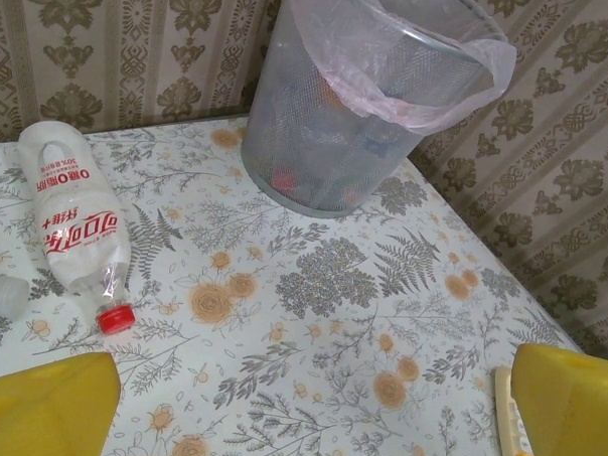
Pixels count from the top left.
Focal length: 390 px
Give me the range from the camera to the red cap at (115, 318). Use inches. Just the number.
14
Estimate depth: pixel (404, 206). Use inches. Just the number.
26
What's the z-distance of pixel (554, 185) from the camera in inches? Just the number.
25
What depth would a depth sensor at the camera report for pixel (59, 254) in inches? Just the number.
14
